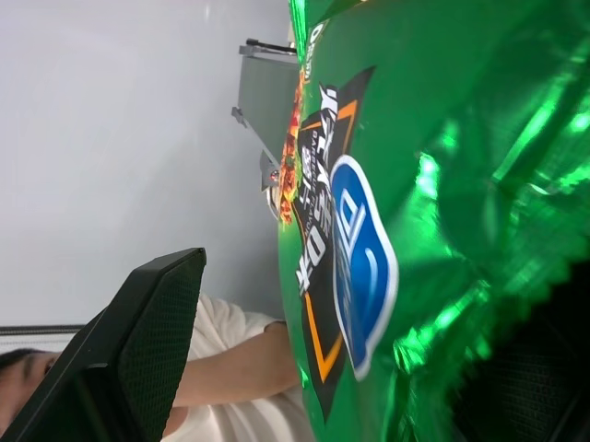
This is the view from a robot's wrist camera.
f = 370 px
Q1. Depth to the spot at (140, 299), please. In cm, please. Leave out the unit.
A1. 7.0

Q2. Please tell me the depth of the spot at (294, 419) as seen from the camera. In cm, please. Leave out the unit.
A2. 62.1

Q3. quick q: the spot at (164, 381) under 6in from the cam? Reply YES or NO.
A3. YES

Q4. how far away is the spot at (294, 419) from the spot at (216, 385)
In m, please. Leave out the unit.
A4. 0.156

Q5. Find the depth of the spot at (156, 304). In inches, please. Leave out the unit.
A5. 2.8

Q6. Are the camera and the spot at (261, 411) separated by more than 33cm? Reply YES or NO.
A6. YES

